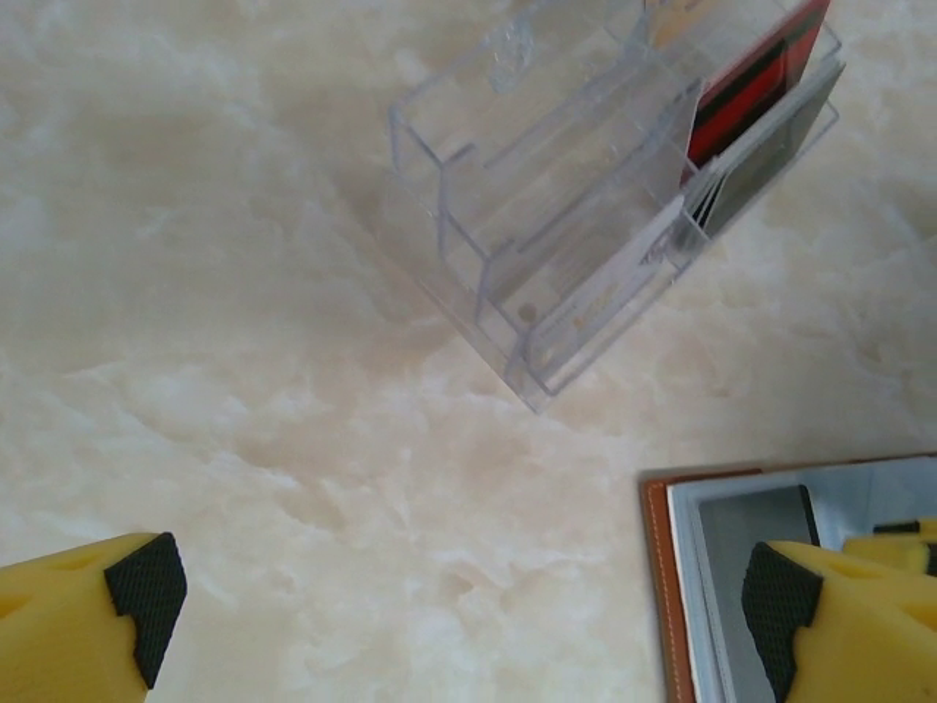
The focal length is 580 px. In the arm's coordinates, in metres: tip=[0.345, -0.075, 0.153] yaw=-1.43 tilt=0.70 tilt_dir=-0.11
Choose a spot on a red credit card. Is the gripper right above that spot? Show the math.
Red credit card: at (750, 88)
Spot straight below the gripper: (390, 518)
Error right in the picture ≈ 0.132 m
Error up in the picture ≈ 0.166 m
Picture right, in the arm's axes = (cos(yaw), sin(yaw)) = (cos(-1.43), sin(-1.43)) = (0.140, -0.990)
Picture up, in the arm's axes = (-sin(yaw), cos(yaw)) = (0.990, 0.140)
Move = error right * picture right + error up * picture up = 0.132 * (0.140, -0.990) + 0.166 * (0.990, 0.140) = (0.183, -0.107) m
Goal = tip + move = (0.345, -0.075) + (0.183, -0.107) = (0.528, -0.182) m
Length of the move = sqrt(0.183^2 + (-0.107)^2) = 0.212 m
Lined up (within 0.02 m)? 0.212 >= 0.02, so no
